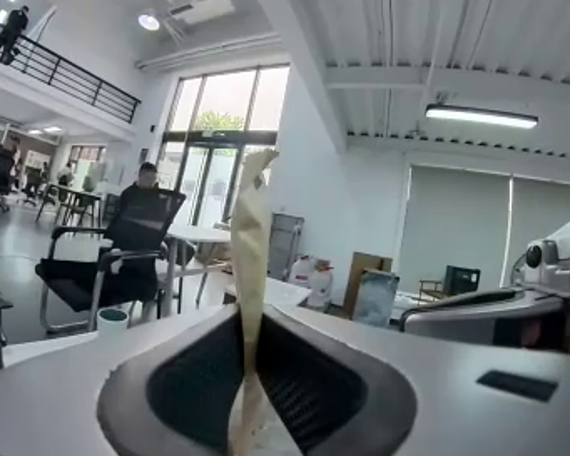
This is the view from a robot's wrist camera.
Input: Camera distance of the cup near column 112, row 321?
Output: 0.54 m
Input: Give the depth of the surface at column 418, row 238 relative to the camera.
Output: 3.84 m
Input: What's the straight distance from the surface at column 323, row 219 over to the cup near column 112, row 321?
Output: 3.87 m
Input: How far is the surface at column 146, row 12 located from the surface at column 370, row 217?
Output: 6.45 m
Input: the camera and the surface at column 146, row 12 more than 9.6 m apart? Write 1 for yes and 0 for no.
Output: 0
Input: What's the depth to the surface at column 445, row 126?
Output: 3.14 m
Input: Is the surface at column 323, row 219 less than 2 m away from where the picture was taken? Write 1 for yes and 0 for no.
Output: 0
